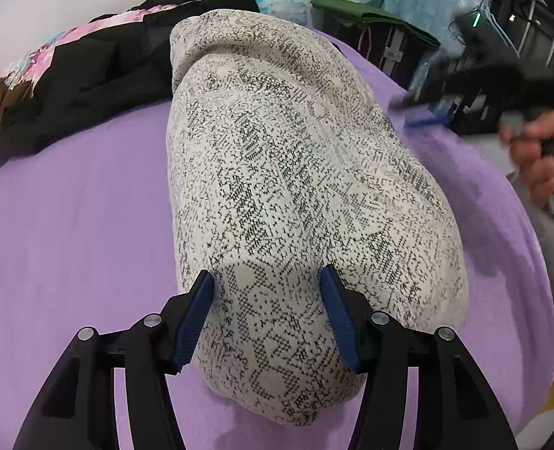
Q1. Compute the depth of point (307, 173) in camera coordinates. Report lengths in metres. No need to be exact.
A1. 0.14 m

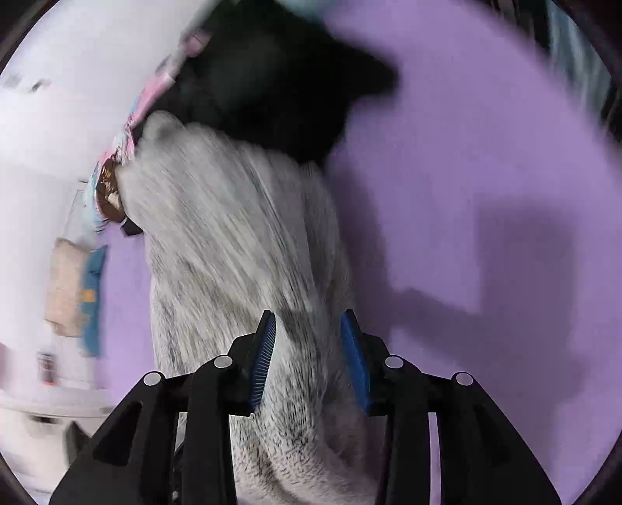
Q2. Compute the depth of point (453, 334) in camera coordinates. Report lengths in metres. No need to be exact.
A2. 0.15 m

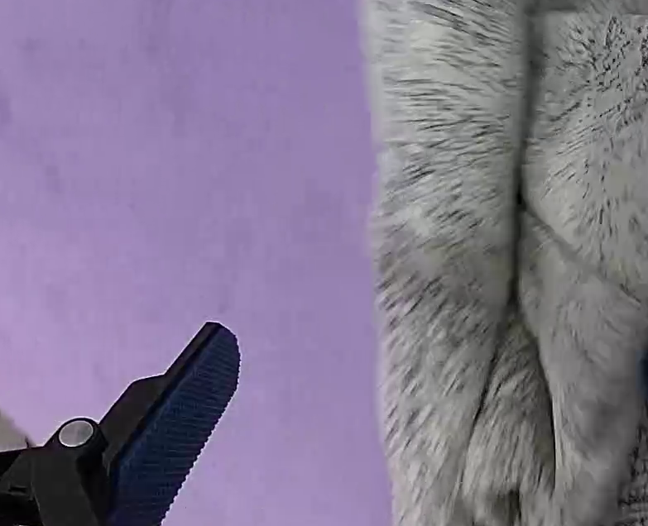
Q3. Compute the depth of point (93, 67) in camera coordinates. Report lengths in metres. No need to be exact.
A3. 0.49 m

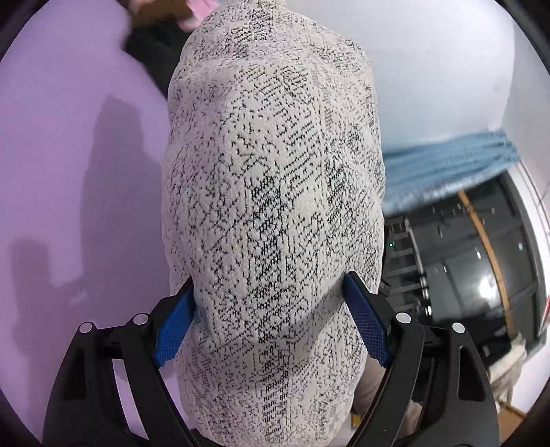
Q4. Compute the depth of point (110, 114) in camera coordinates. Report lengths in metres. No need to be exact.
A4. 0.29 m

